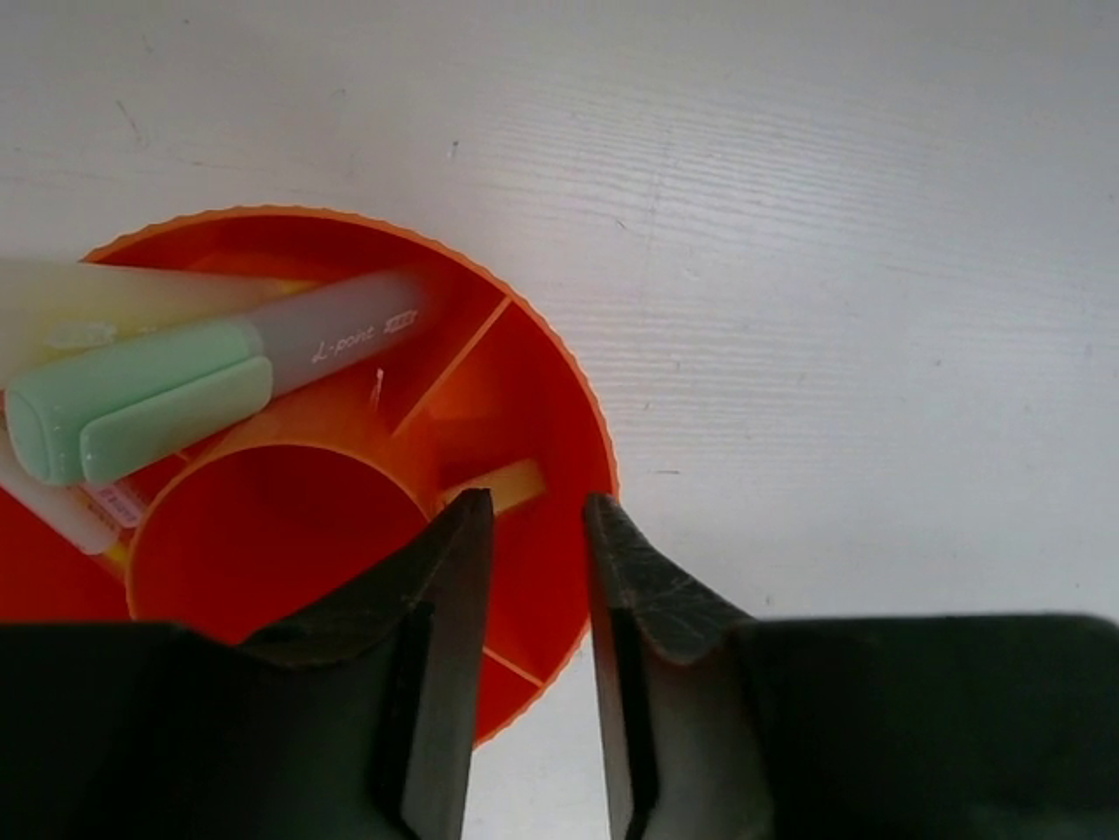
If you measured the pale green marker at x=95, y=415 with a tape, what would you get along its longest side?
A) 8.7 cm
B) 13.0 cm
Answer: A) 8.7 cm
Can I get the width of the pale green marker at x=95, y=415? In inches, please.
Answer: 0.8 in
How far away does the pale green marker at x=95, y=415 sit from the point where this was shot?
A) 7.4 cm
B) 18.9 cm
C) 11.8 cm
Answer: C) 11.8 cm
